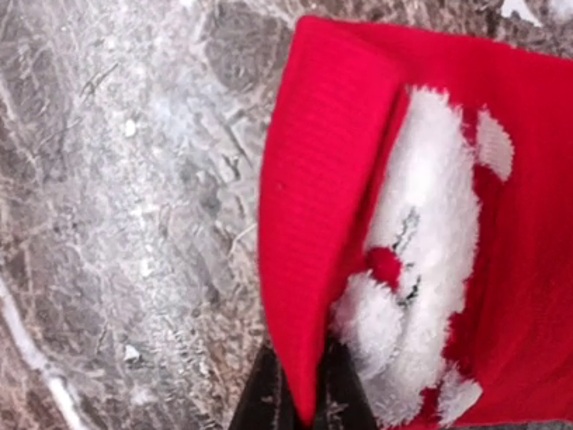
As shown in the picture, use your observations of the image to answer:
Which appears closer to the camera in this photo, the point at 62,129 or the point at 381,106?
the point at 381,106

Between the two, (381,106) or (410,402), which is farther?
(410,402)

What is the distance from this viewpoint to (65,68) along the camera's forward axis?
8.4cm

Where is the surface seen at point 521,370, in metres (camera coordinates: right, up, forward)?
(0.047, -0.032, 0.086)

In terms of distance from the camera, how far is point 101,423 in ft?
0.339

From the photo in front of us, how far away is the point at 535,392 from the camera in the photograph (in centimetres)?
8.8

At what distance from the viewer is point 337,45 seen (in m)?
0.069

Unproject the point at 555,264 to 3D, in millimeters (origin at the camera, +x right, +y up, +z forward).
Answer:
(51, -10, 82)

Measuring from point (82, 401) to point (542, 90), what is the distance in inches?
4.66

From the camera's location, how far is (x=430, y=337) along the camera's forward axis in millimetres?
84

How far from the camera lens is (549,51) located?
78 mm

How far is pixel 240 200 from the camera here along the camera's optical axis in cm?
8.8

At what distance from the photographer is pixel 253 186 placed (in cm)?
8.7

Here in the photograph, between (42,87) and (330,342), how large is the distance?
7.2cm

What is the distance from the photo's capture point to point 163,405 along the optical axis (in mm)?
100

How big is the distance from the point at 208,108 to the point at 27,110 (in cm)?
3.8

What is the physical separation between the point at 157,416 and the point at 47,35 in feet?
0.279

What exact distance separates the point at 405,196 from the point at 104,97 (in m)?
0.058

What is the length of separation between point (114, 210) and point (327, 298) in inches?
1.77

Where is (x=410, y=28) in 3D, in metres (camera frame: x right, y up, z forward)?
(0.021, 0.032, 0.077)
